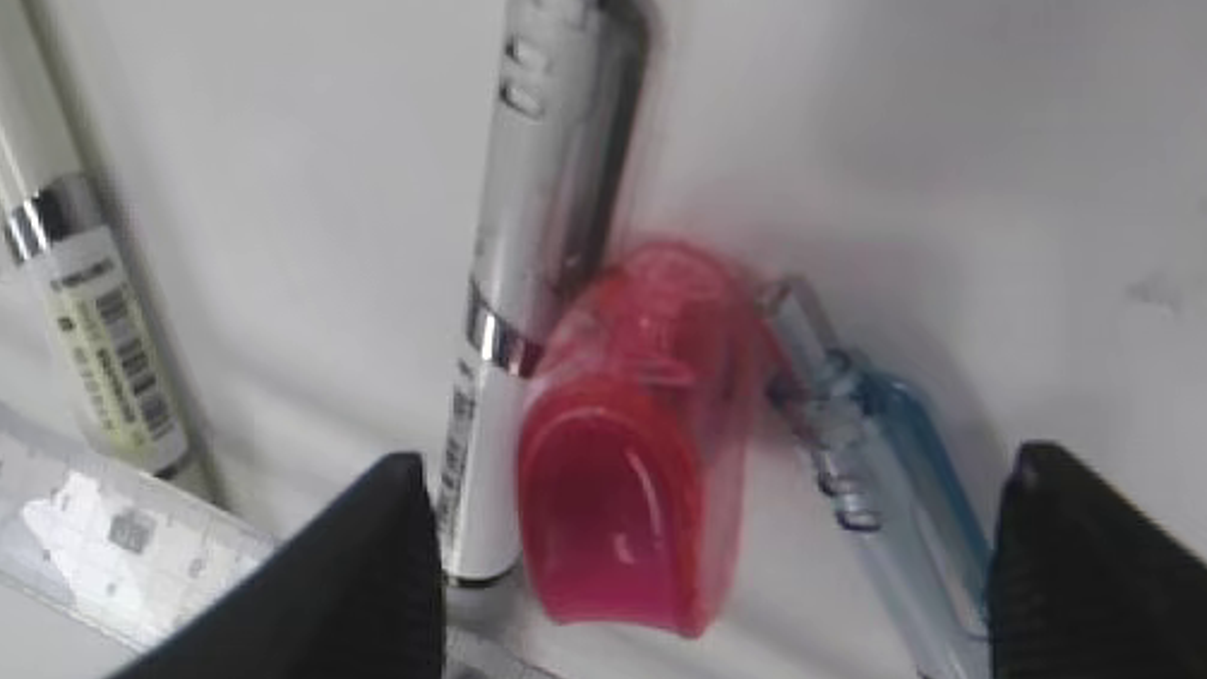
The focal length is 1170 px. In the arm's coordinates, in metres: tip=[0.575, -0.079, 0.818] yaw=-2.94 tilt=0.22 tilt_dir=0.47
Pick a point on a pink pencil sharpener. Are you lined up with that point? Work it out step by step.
Pink pencil sharpener: at (632, 469)
Going straight down, the gripper lands at: (708, 482)
Gap right in the image ≈ -0.006 m
Gap up in the image ≈ 0.006 m
Image right, in the arm's axes = (cos(yaw), sin(yaw)) = (cos(-2.94), sin(-2.94)) = (-0.980, -0.200)
Image up, in the arm's axes = (-sin(yaw), cos(yaw)) = (0.200, -0.980)
Move = gap right · image right + gap up · image up = -0.006 · (-0.980, -0.200) + 0.006 · (0.200, -0.980) = (0.007, -0.005) m
Goal = tip + move = (0.575, -0.079) + (0.007, -0.005) = (0.582, -0.084) m
Length of the move = √(0.007² + (-0.005)²) = 0.009 m
Lined up (within 0.02 m)? 0.009 < 0.02, so yes
